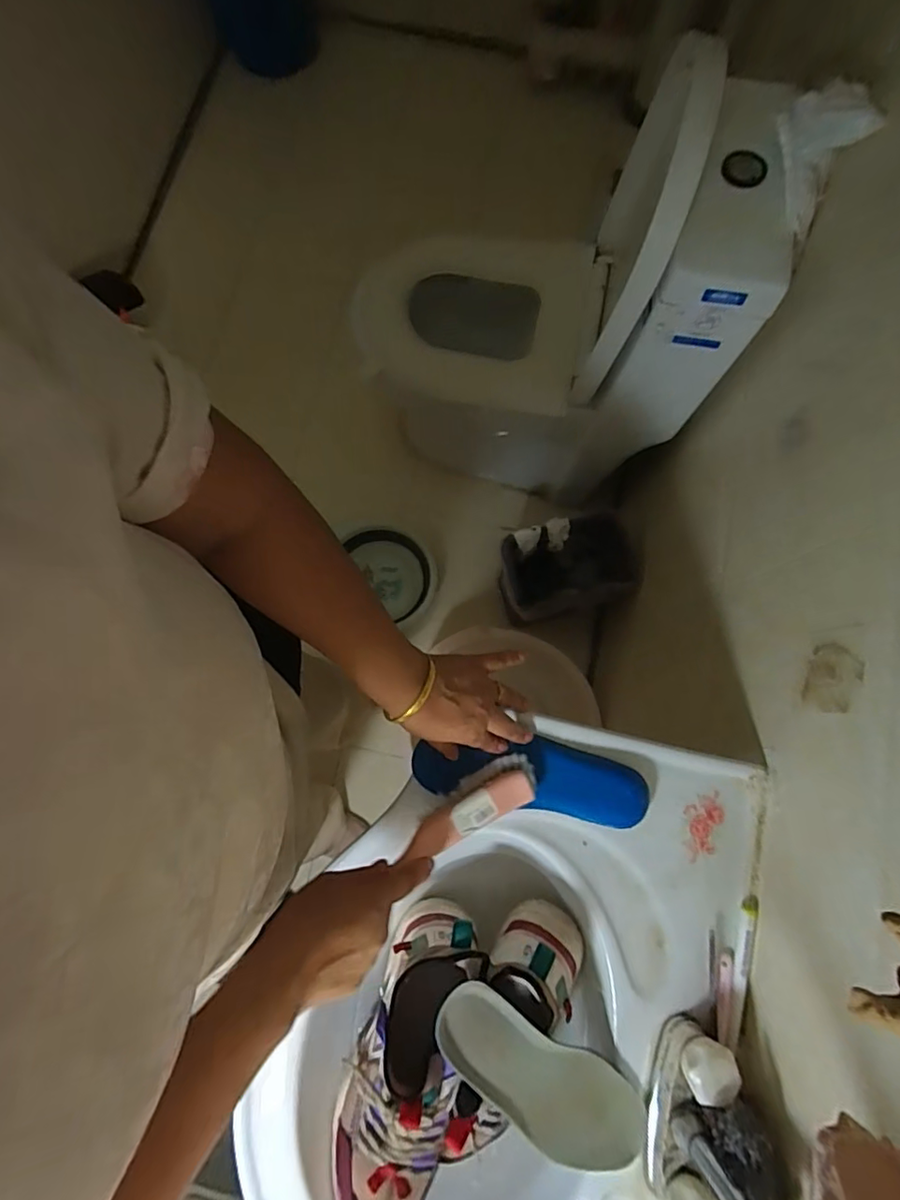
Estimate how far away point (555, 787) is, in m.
0.50
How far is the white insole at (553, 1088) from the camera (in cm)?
45.0
